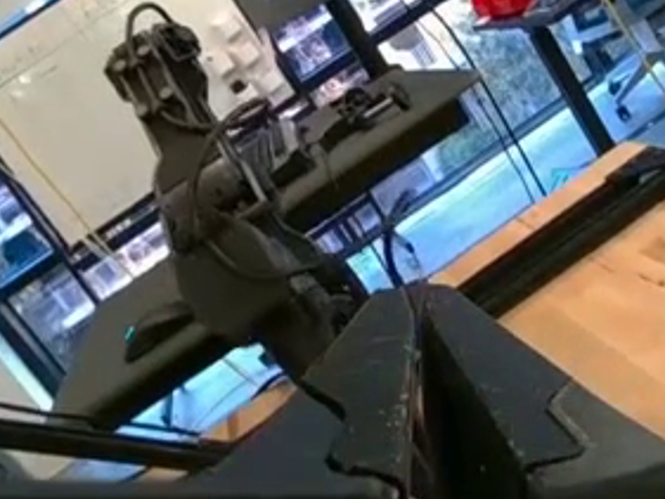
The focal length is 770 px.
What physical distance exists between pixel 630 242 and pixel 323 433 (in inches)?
27.78

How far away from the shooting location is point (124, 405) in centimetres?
105.5

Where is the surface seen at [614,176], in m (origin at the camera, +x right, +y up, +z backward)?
(0.296, 0.078, -0.799)

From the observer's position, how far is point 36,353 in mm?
3630

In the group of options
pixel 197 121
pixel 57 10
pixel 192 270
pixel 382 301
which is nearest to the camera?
pixel 382 301

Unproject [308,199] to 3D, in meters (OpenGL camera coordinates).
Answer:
(-0.032, 0.068, -1.032)

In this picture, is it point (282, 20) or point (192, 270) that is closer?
point (192, 270)

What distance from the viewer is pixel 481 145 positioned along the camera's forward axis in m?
3.507

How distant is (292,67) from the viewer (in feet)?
10.751

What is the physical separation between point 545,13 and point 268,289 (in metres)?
2.170

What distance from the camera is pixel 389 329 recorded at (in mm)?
90

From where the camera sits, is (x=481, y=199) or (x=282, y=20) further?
(x=481, y=199)

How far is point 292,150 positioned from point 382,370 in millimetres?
1086

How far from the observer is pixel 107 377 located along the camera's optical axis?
1113 millimetres

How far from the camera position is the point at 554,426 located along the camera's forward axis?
0.220 ft

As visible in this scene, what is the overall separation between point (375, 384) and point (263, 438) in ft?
0.046

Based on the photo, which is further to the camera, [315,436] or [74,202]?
[74,202]

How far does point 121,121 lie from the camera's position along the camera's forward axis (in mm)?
3242

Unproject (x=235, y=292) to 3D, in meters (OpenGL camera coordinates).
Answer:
(-0.059, -0.025, -0.473)

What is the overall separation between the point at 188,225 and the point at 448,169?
3.145 m

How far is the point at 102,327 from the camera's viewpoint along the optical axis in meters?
1.397

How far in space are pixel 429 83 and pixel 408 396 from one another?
1.109m

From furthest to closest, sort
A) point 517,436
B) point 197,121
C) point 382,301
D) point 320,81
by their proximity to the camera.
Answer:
point 320,81 > point 197,121 > point 382,301 > point 517,436
